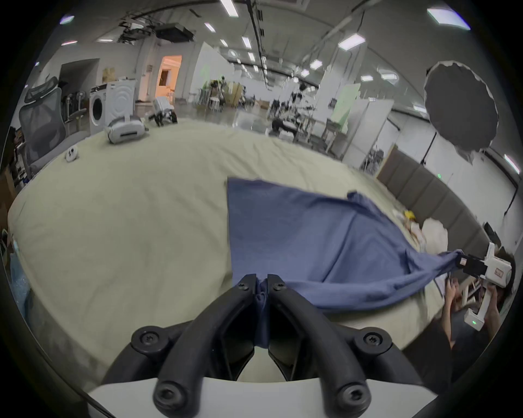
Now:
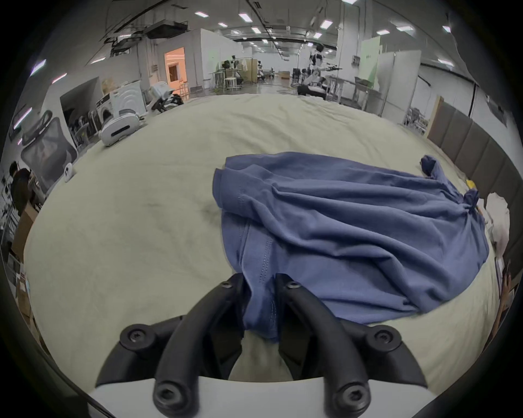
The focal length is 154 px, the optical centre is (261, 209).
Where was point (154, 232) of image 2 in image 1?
[185, 214]
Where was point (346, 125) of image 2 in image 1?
[299, 168]
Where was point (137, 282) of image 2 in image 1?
[177, 237]
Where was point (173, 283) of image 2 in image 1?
[201, 237]
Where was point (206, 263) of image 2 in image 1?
[217, 230]
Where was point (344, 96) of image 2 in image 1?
[314, 134]
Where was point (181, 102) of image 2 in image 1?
[175, 120]
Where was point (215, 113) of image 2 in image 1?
[208, 143]
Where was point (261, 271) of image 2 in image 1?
[243, 233]
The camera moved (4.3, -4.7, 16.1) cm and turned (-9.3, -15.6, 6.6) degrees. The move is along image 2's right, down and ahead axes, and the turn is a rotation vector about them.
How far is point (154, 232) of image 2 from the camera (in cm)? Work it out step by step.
In image 1: (185, 214)
Lens distortion: too large to triangulate
Depth by eye: about 13.2 cm
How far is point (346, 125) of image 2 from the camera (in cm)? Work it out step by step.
In image 1: (299, 168)
Lens distortion: too large to triangulate
Depth by eye: about 37.2 cm
